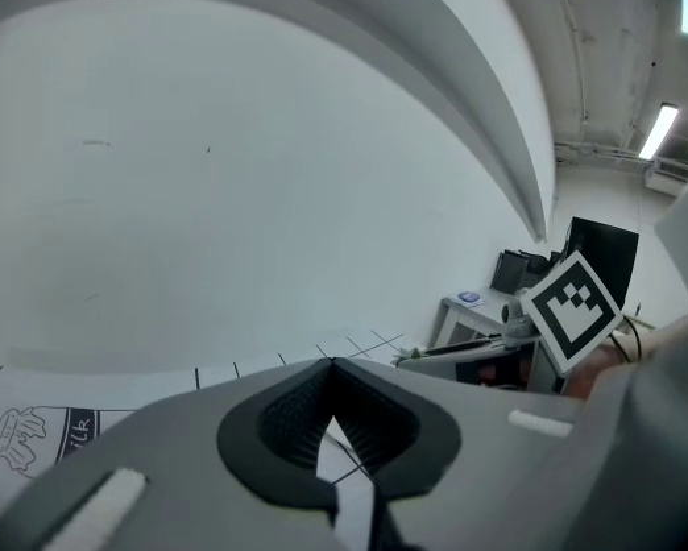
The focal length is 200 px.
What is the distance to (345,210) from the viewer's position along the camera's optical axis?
379 mm

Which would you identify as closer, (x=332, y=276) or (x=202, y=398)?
(x=202, y=398)

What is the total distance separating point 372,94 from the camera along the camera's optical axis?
0.323m

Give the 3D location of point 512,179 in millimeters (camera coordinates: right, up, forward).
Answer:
(1065, 587, 965)

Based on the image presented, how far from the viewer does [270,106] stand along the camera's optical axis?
9.46 inches

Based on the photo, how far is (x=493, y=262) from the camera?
3.506ft

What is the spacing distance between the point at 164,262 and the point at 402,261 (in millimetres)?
518

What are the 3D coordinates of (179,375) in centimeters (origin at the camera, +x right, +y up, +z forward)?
(-20.0, -12.6, 18.8)

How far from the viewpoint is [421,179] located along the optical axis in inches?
18.71

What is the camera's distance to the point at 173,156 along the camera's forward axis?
19.4cm

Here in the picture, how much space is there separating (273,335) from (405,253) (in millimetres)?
383

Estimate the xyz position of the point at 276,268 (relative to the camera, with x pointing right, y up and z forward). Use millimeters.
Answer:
(-119, 12, 337)

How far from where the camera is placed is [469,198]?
0.661 metres

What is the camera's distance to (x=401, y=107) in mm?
371

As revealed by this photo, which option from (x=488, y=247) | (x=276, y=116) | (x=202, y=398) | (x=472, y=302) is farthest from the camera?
(x=488, y=247)

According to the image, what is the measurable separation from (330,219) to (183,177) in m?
0.252

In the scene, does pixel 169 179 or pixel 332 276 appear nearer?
pixel 169 179

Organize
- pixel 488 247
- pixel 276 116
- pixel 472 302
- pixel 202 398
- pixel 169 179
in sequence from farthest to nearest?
1. pixel 488 247
2. pixel 472 302
3. pixel 276 116
4. pixel 169 179
5. pixel 202 398

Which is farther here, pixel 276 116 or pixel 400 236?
pixel 400 236

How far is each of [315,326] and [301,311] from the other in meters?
0.056

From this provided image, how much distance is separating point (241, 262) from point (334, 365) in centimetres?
26.5

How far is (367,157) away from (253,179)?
230 mm

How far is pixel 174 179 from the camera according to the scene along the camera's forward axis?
8.11 inches
